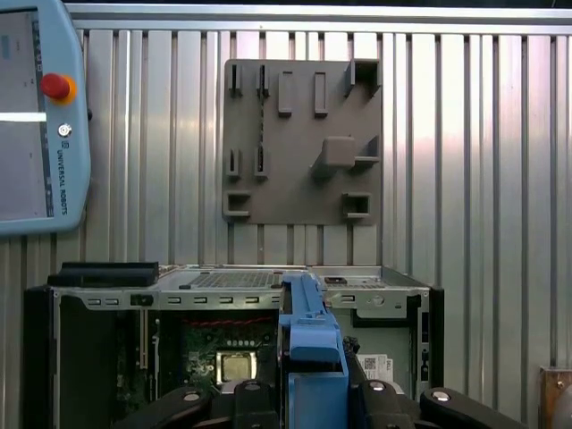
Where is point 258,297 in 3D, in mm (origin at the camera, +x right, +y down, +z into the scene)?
(-23, 67, 300)

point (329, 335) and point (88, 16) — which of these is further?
point (88, 16)

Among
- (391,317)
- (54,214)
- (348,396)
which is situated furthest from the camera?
(54,214)

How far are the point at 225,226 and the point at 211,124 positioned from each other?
13.7cm

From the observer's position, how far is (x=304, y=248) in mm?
469

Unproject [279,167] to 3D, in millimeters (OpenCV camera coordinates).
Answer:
(-9, -67, 463)

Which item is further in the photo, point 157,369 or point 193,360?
point 193,360

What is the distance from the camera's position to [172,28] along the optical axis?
1.542 feet

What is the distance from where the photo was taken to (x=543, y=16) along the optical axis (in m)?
0.48

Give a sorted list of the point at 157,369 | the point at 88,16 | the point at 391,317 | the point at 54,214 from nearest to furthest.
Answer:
the point at 391,317
the point at 157,369
the point at 54,214
the point at 88,16

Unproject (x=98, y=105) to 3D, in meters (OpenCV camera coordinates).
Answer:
(-0.250, -0.152, 0.468)

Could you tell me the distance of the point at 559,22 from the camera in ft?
1.57

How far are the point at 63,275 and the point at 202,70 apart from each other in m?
0.31

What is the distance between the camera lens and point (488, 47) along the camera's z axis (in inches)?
18.74

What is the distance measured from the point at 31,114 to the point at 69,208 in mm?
127

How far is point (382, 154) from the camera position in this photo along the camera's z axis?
47.3cm

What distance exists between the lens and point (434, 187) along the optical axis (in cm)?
47.3

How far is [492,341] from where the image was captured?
47.1cm

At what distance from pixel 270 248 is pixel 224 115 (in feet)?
0.60

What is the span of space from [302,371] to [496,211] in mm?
449

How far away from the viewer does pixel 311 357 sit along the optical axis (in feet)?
0.41

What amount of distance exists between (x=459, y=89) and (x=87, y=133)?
0.49 m

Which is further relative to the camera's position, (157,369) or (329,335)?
(157,369)
